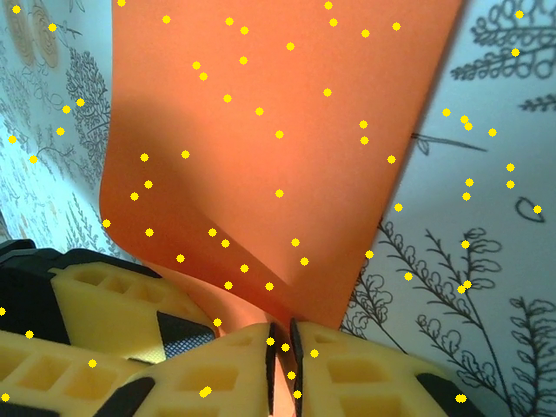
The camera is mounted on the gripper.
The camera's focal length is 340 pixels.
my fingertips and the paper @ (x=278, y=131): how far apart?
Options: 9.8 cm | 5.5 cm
5.5 cm
